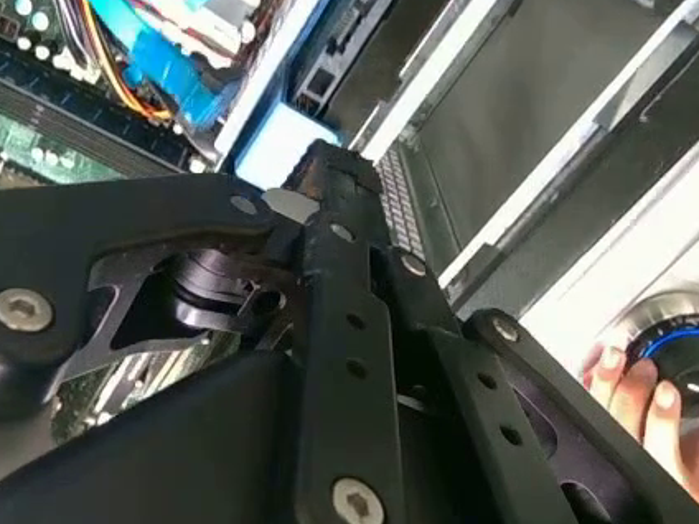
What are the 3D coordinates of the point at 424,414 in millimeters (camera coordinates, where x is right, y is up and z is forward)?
(10, -21, 94)

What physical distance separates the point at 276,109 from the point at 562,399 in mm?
110

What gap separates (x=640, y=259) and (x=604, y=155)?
10.45 inches

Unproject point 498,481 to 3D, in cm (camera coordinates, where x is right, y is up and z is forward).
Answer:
(1.7, -2.5, 7.8)

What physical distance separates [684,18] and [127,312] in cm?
14.7

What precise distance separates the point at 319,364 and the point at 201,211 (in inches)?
1.42

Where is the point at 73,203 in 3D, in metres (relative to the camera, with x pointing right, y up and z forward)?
(-0.038, 0.008, 0.087)

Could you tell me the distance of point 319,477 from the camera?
2.57 inches

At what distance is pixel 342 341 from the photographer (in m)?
0.086

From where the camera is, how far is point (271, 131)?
0.183 metres

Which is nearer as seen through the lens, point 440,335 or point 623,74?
point 440,335

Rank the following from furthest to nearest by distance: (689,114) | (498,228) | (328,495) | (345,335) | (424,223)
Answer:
(424,223) → (498,228) → (689,114) → (345,335) → (328,495)

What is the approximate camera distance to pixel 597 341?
0.450m

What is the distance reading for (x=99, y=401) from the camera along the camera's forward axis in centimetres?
34.5

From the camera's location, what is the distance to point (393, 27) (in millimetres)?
173

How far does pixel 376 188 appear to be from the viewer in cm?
14.9

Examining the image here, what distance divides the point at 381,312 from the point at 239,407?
2.8 centimetres

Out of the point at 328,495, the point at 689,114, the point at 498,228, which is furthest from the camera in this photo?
the point at 498,228

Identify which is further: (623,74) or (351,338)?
(623,74)

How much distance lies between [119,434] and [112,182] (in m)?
0.044

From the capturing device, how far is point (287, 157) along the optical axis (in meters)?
0.188

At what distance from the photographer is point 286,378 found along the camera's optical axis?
8.4cm

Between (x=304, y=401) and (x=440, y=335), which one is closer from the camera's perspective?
(x=304, y=401)
